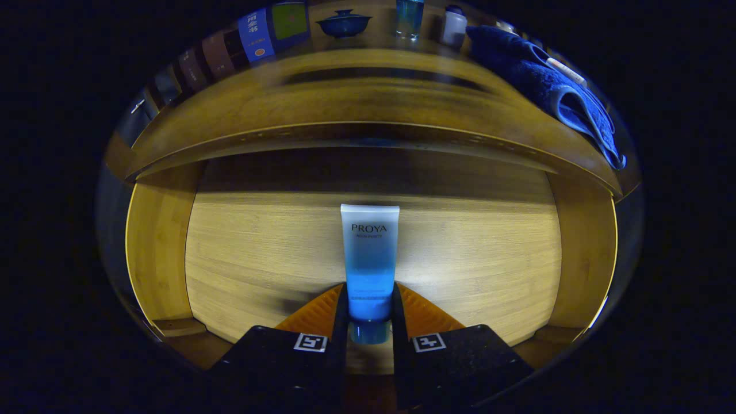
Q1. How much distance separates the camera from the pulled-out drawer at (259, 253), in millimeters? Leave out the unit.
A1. 159

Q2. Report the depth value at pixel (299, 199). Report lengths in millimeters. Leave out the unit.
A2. 172

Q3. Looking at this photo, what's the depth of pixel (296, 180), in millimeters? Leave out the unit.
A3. 175

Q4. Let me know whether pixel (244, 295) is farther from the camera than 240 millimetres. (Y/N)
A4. N.

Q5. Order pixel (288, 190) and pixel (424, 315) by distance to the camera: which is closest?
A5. pixel (424, 315)

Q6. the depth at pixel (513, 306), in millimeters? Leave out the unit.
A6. 146

